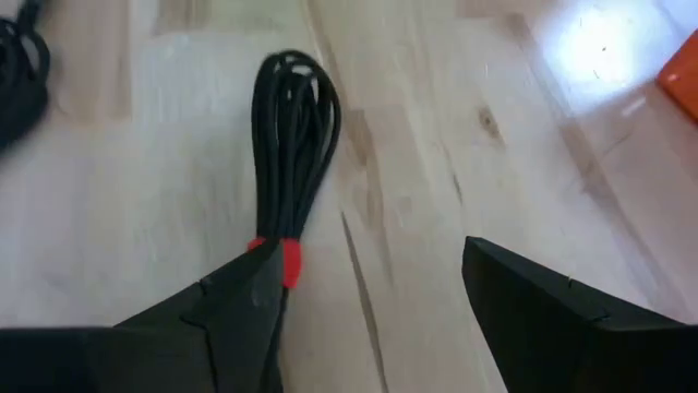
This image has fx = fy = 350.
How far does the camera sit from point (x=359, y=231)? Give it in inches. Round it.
6 inches
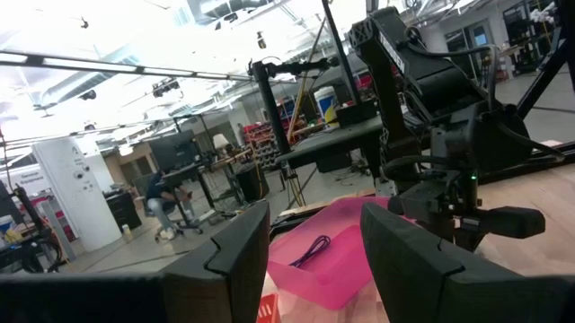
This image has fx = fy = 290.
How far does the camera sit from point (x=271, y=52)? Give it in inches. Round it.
192 inches
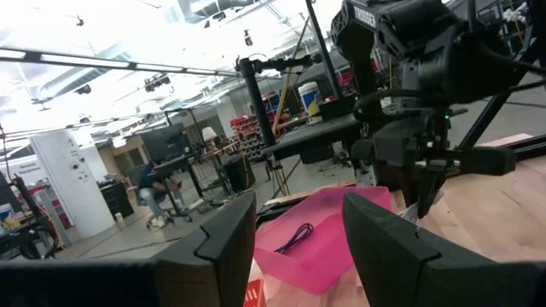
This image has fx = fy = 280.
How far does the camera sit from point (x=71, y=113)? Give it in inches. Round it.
183 inches
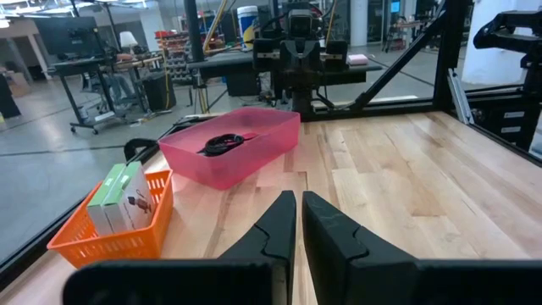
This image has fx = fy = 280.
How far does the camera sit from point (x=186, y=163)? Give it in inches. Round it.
19 inches
